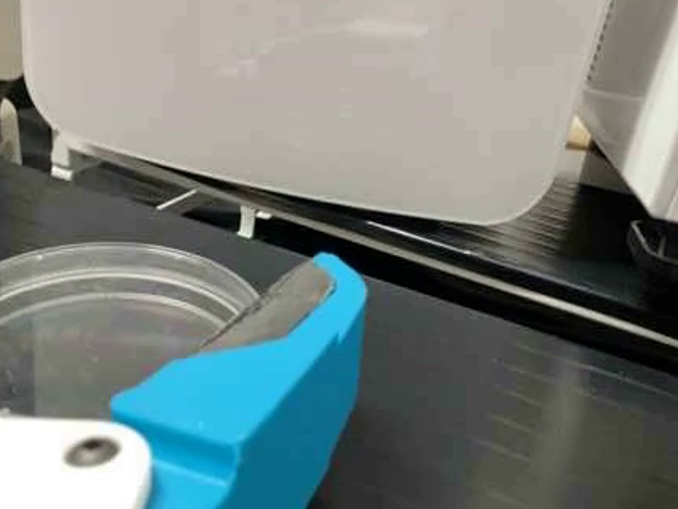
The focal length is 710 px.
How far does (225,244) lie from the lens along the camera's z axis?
0.951ft

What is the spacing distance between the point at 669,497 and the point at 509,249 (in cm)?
14.6

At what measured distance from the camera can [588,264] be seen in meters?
0.331

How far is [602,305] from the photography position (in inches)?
12.06

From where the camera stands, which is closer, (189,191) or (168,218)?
(168,218)

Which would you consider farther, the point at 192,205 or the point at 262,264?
the point at 192,205

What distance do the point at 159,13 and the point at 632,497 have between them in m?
0.267

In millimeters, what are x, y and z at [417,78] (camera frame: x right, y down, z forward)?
(34, -76, 307)

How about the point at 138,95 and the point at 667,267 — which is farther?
the point at 138,95

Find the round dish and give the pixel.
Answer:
(84,317)

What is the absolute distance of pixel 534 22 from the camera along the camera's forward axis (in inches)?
11.35

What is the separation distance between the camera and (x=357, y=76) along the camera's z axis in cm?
31.3

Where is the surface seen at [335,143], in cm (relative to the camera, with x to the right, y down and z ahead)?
(-0.2, -5.1, 32.7)

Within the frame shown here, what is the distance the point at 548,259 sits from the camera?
0.331 metres

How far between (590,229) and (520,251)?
0.056 m

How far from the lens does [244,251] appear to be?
0.284 meters

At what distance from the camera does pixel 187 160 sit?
0.347 m
